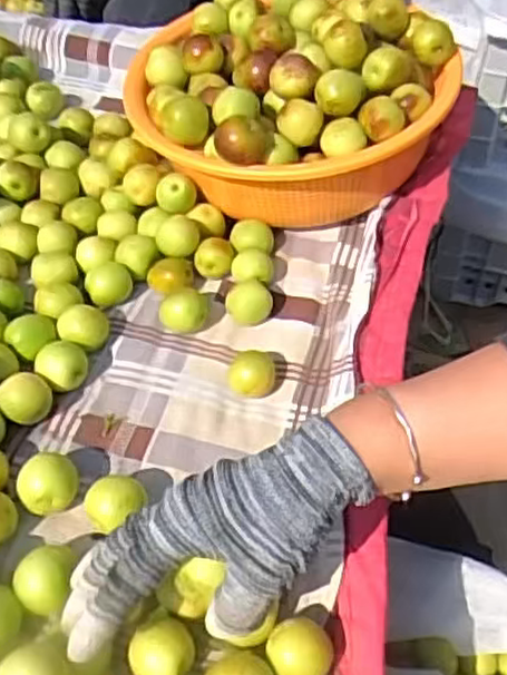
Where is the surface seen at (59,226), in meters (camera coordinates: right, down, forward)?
(-0.144, -0.083, 0.582)

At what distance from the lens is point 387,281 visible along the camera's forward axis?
1.754 ft

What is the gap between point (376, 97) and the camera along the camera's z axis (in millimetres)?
530

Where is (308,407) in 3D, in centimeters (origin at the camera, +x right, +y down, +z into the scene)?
(3.7, 4.7, 51.1)

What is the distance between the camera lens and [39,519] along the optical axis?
0.459 meters

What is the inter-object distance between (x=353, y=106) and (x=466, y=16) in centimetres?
95.6

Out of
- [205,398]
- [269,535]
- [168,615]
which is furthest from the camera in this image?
[205,398]

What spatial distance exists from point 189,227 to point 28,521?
0.763 feet

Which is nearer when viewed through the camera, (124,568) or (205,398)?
(124,568)

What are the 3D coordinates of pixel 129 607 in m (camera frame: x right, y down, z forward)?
(-0.056, 0.123, 0.354)

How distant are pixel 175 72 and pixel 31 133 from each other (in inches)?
5.08

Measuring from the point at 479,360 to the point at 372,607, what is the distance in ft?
0.499

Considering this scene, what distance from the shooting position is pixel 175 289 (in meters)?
0.551

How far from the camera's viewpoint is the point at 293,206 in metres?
0.567

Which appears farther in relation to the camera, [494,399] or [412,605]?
[412,605]

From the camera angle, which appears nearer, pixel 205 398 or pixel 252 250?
pixel 205 398

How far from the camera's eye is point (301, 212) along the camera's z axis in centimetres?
57.6

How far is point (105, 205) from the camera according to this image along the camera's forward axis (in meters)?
0.617

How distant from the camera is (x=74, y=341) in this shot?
530 millimetres

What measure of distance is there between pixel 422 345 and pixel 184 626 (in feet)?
2.186

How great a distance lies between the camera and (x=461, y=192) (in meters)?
0.884

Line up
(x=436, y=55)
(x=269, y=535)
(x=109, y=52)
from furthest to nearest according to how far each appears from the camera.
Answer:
(x=109, y=52)
(x=436, y=55)
(x=269, y=535)

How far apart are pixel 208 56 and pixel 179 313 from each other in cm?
20.8
